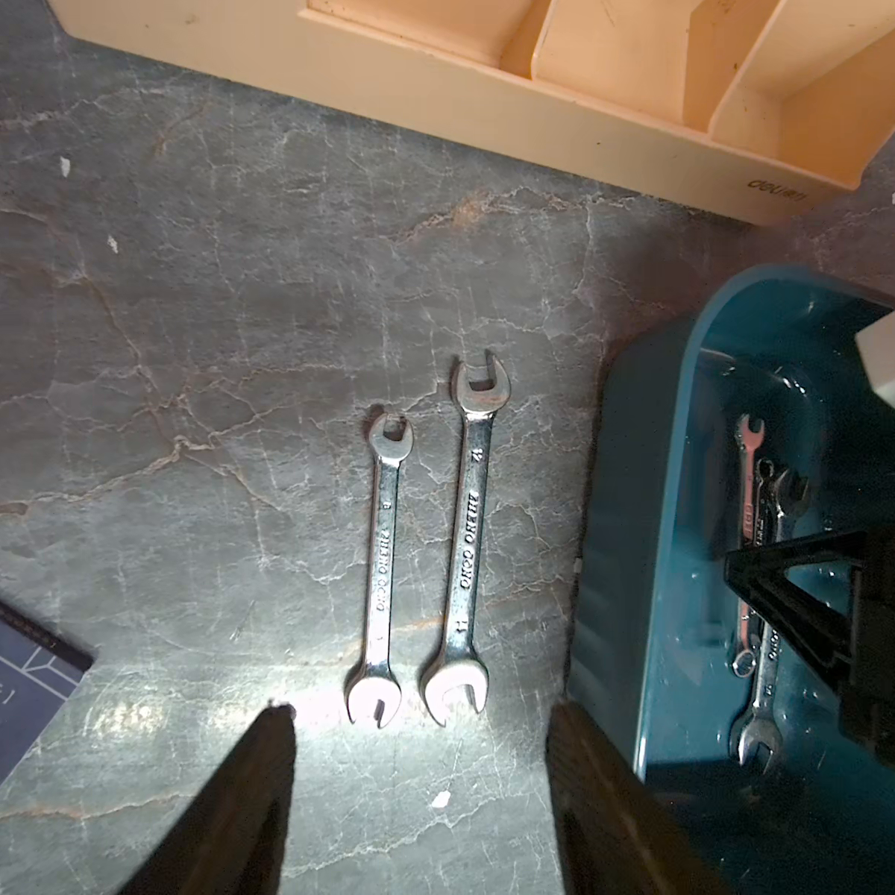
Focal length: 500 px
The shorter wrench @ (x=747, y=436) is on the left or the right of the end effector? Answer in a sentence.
To bring the tool in line with the shorter wrench @ (x=747, y=436), nudge it right.
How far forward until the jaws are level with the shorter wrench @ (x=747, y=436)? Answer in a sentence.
Only counting the approach direction, the shorter wrench @ (x=747, y=436) is forward of the fingertip plane by 0.174 m.
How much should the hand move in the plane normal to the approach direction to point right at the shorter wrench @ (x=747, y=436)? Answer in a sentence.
The alignment correction needed for the shorter wrench @ (x=747, y=436) in the end effector's frame is 0.171 m right and 0.028 m down.
